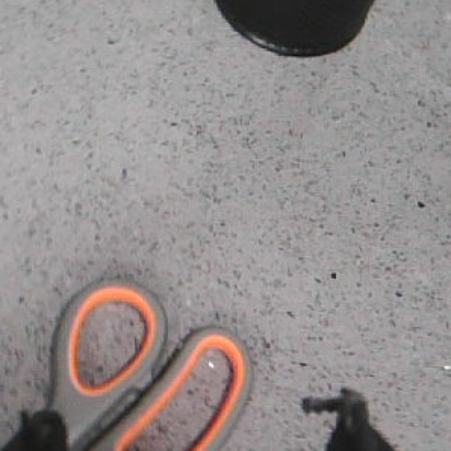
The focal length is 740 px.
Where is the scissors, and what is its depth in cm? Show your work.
Position in the image: (105, 413)
Endpoints: (54, 388), (240, 409)
Size in the image = √((240 - 54)² + (409 - 388)²) = 187 px
Real size ≈ 7.0 cm
Distance = focal length · real size / size in the image = 740 · 7.0 / 187 = 27.7 cm
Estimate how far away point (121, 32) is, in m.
0.35
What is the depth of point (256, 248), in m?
0.32
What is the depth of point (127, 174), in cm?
32.4
